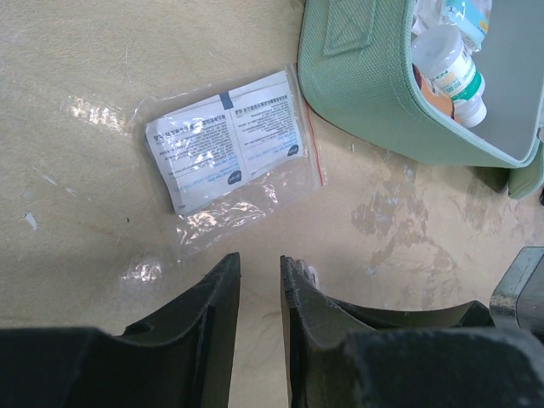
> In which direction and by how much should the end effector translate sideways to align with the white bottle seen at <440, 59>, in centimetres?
Should be 13.5 centimetres right.
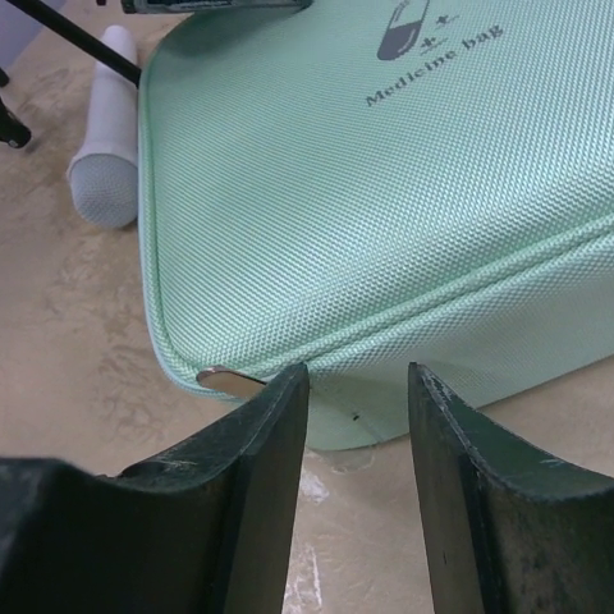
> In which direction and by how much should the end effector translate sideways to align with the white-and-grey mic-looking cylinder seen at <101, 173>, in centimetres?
Should be 16.2 centimetres left.
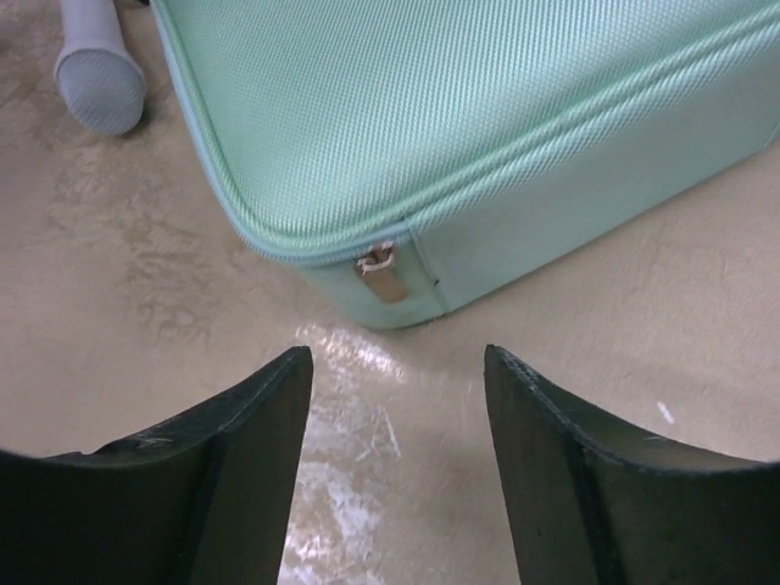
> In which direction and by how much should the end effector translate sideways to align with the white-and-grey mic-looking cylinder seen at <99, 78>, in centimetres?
Should be 17.7 centimetres left.
